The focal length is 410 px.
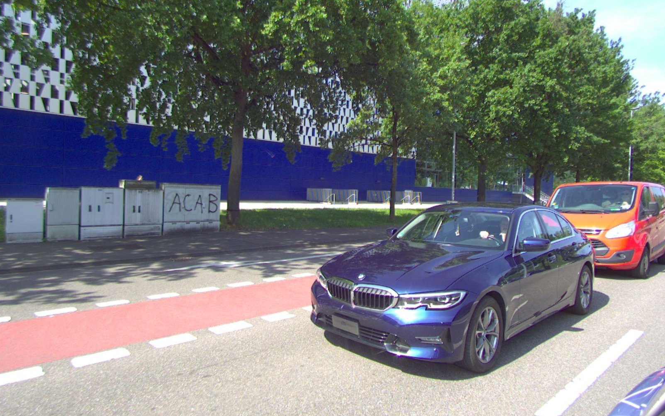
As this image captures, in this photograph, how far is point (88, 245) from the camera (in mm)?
10518

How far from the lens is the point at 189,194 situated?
43.7 feet

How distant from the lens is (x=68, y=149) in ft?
76.0

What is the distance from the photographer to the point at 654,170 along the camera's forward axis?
56.9 metres

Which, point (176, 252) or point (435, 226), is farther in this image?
point (176, 252)

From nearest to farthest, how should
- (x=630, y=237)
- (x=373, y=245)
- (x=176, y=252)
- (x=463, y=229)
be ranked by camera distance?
1. (x=373, y=245)
2. (x=463, y=229)
3. (x=630, y=237)
4. (x=176, y=252)

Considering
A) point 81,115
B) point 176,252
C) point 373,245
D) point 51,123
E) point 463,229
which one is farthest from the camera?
point 51,123

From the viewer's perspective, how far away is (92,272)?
7755 millimetres

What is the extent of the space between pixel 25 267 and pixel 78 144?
18.8 m

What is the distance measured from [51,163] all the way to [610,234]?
1023 inches

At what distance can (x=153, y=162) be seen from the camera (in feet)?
87.6

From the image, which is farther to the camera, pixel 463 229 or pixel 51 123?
pixel 51 123

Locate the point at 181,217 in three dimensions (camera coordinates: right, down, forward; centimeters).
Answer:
(-495, 31, 1321)

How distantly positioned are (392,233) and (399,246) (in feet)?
3.18

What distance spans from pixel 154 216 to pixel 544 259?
11109 mm

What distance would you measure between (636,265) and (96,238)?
1298 cm

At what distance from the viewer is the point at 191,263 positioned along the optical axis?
30.0 ft

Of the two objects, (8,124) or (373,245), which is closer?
(373,245)

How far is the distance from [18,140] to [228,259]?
1936cm

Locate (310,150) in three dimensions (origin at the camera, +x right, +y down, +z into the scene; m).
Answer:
(-1.95, -4.86, 36.33)

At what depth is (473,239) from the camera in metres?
4.78

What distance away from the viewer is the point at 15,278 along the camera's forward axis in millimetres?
7035

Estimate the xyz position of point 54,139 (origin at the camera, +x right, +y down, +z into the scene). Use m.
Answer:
(-16.01, -3.79, 22.62)
